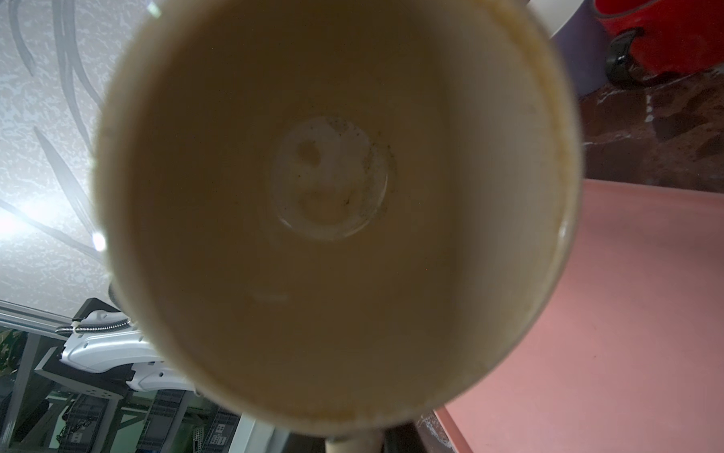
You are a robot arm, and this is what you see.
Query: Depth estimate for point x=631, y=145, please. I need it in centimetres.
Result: 25.0 centimetres.
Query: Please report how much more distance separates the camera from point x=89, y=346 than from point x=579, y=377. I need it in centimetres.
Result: 9.8 centimetres.
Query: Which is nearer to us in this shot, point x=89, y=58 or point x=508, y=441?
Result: Point x=508, y=441.
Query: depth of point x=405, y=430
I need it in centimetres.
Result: 6.0 centimetres.
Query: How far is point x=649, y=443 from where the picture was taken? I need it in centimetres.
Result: 17.5 centimetres.
